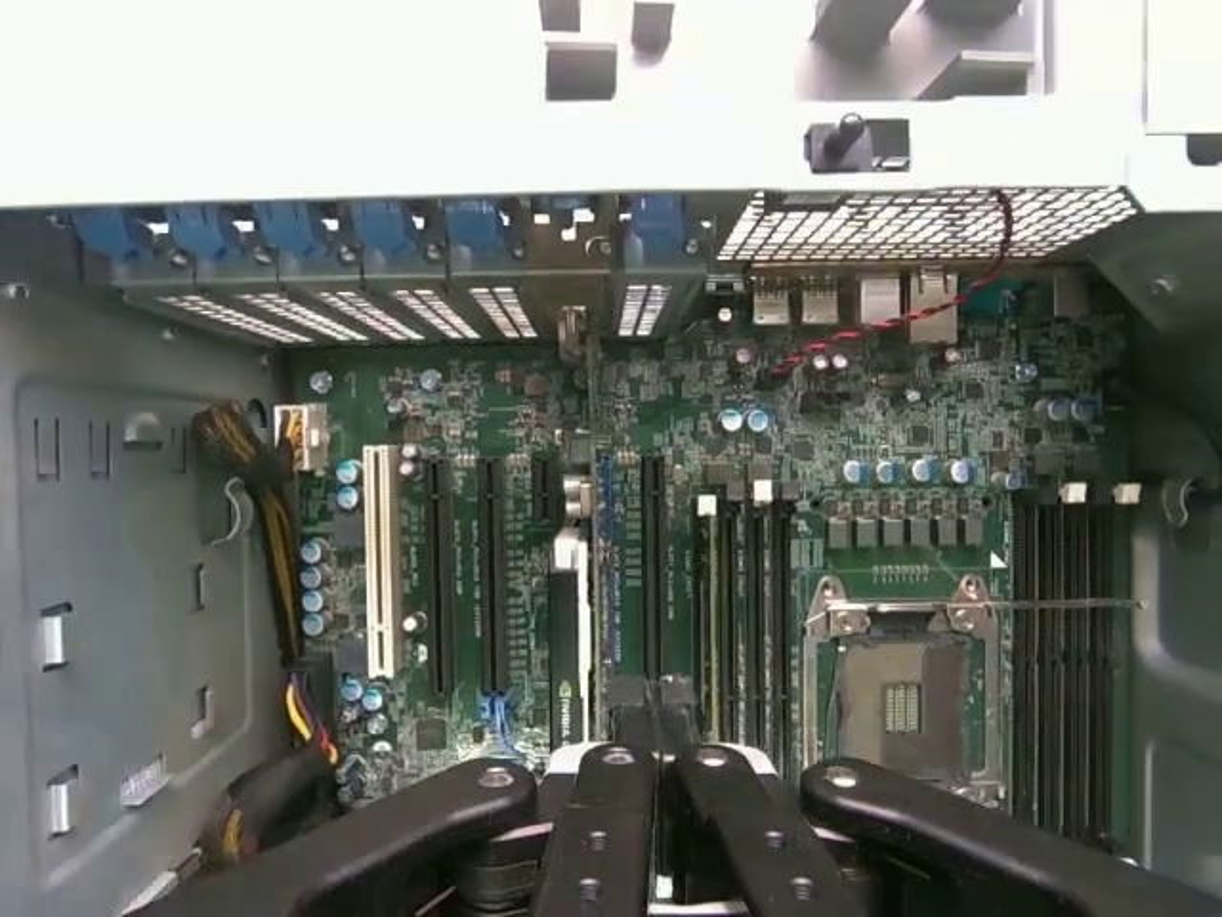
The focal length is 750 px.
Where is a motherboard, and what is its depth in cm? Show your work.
Position in the image: (722, 514)
Edge pixels: (301, 557), (1036, 545)
Size in pixels = √((1036 − 301)² + (557 − 545)²) = 735 px
Actual size ≈ 27.9 cm
Distance from the camera = focal length × actual size ÷ size in pixels = 750 × 27.9 ÷ 735 = 28.5 cm
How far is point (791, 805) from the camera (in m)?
0.094
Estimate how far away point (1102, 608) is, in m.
0.289
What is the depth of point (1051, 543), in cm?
28.8
